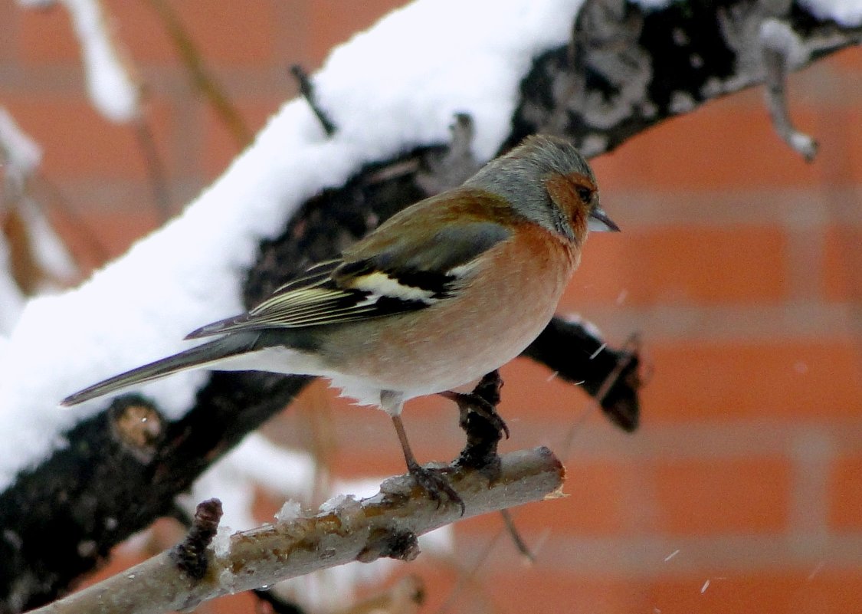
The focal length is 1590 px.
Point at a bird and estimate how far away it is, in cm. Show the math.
Position in the image: (419, 294)
Edge pixels: (61, 402), (600, 208)
Apparent size = sqrt((600 - 61)**2 + (402 - 208)**2) = 573 px
Physical size ~ 14.4 cm
Distance = focal length * physical size / apparent size = 1590 * 14.4 / 573 = 40.0 cm
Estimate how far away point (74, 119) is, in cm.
54.6
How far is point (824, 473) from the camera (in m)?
0.52
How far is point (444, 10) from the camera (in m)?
0.42
